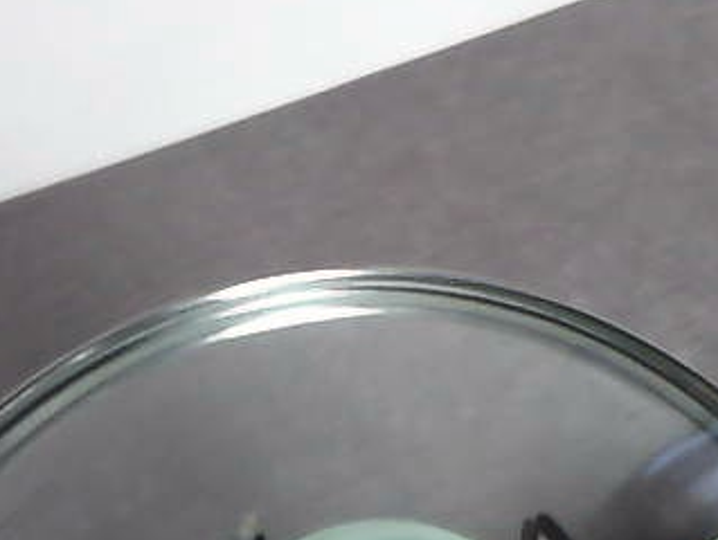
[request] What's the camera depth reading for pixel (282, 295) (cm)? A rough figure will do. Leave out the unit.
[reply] 17
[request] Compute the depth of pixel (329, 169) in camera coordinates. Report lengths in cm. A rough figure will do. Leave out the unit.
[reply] 62
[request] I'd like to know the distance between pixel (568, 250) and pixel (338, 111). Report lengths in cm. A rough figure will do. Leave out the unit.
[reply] 18
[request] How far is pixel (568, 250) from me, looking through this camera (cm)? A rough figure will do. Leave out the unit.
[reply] 58
